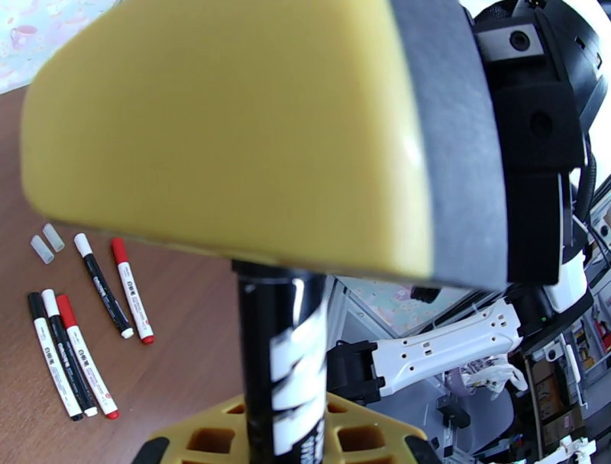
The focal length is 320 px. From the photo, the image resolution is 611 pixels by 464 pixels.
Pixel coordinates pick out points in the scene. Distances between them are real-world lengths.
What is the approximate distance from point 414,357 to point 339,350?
0.090 meters

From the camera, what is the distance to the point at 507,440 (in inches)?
67.93

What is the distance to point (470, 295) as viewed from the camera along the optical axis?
0.614m

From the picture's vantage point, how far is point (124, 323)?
32.2 cm

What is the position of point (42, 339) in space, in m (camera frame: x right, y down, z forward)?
(-0.255, 0.100, 0.240)

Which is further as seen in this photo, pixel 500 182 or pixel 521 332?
pixel 521 332

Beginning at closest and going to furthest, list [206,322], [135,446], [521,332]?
[135,446] < [521,332] < [206,322]

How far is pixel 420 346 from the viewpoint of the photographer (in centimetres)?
34.1

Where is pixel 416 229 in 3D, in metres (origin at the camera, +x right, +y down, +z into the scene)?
(0.009, -0.001, 0.021)

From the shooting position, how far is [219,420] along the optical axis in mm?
68

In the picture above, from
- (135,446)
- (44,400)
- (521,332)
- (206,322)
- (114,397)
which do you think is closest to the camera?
(44,400)

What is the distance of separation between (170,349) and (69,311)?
0.439 feet

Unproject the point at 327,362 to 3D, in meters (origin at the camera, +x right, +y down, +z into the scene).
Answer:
(0.044, 0.142, 0.364)

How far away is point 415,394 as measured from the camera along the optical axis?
24.78 inches

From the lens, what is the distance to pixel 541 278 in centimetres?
5.1

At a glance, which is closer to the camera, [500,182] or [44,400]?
[500,182]

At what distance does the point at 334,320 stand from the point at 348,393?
0.276 m

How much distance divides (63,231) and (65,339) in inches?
5.85

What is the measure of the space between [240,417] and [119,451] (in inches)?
11.44

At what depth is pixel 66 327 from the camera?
0.269m

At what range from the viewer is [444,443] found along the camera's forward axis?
586mm

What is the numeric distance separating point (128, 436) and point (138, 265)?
22.3cm

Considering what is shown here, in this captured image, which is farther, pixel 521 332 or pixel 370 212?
pixel 521 332
